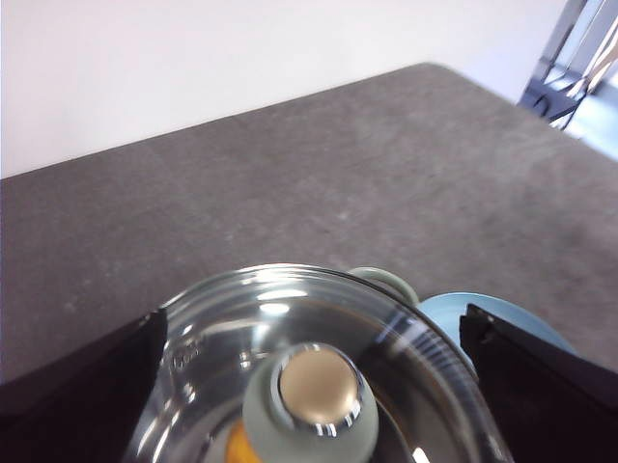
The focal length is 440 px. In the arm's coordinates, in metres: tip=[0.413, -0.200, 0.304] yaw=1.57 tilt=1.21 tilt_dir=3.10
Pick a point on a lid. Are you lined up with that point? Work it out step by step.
Lid: at (233, 322)
Spot straight below the gripper: below the image
Gap right in the image ≈ -0.043 m
Gap up in the image ≈ 0.112 m
Image right, in the arm's axes = (cos(yaw), sin(yaw)) = (cos(1.57), sin(1.57)) = (0.001, 1.000)
Image up, in the arm's axes = (-sin(yaw), cos(yaw)) = (-1.000, 0.001)
Move = gap right * image right + gap up * image up = -0.043 * (0.001, 1.000) + 0.112 * (-1.000, 0.001) = (-0.112, -0.043) m
Target = tip + move = (0.413, -0.200) + (-0.112, -0.043) = (0.301, -0.243) m
Length of the move = sqrt((-0.112)^2 + (-0.043)^2) = 0.120 m
Lined up (within 0.02 m)? 0.120 >= 0.02, so no
